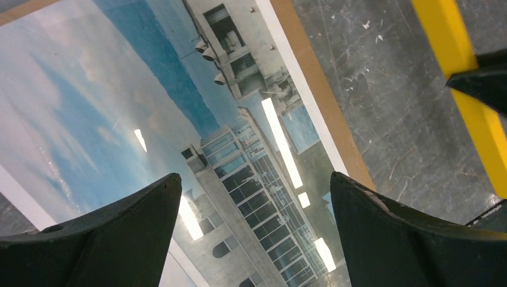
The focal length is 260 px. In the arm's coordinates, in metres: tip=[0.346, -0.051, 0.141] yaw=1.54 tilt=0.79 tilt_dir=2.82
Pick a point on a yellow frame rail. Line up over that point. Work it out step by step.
Yellow frame rail: at (437, 12)
Where the gripper would land: (221, 146)
Error right in the image ~ 0.178 m
Error up in the image ~ 0.122 m
Image right, in the arm's axes = (cos(yaw), sin(yaw)) = (cos(1.54), sin(1.54)) = (0.031, 1.000)
Image up, in the arm's axes = (-sin(yaw), cos(yaw)) = (-1.000, 0.031)
Move = error right * image right + error up * image up = 0.178 * (0.031, 1.000) + 0.122 * (-1.000, 0.031) = (-0.116, 0.182) m
New position = tip + move = (0.346, -0.051) + (-0.116, 0.182) = (0.230, 0.131) m
Distance to move = sqrt((-0.116)**2 + 0.182**2) = 0.216 m
Lined up already (within 0.02 m)? 0.216 >= 0.02, so no
